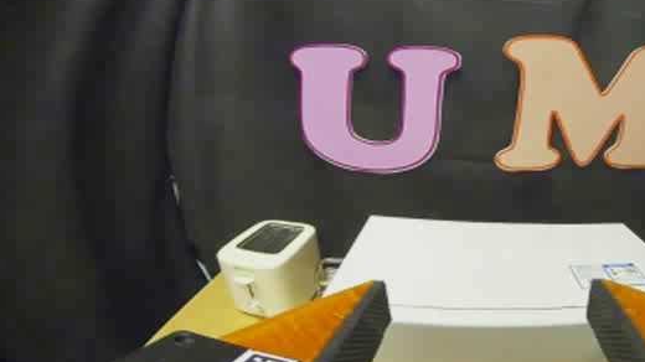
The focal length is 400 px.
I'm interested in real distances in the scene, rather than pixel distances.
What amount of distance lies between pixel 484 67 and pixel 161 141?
674mm

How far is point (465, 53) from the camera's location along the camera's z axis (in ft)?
2.008

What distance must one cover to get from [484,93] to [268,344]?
620 millimetres

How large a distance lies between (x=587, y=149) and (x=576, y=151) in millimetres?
21

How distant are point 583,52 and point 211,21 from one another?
753 millimetres

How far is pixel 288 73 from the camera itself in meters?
0.756

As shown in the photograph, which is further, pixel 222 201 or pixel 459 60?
pixel 222 201

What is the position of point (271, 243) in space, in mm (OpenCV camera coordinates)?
(-102, 130, 733)

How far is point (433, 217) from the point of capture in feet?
2.329

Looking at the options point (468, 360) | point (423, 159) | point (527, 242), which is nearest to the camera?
point (468, 360)

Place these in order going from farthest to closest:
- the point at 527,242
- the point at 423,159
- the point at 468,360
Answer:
the point at 423,159, the point at 527,242, the point at 468,360

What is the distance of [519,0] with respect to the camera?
55.1cm

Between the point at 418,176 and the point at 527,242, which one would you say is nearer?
the point at 527,242

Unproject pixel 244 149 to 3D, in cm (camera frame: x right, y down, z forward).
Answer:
(-16.3, -6.8, 81.1)

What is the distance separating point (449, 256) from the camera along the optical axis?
49.7 cm

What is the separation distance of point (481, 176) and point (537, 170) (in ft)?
0.334

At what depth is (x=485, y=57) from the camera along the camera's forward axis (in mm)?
599

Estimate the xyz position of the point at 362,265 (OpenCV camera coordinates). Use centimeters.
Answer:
(4.5, 12.0, 49.1)

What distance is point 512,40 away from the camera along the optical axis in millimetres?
574

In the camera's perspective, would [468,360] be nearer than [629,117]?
Yes

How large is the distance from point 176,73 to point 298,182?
376mm

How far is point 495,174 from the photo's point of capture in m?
0.646

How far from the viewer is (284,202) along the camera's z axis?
814 millimetres
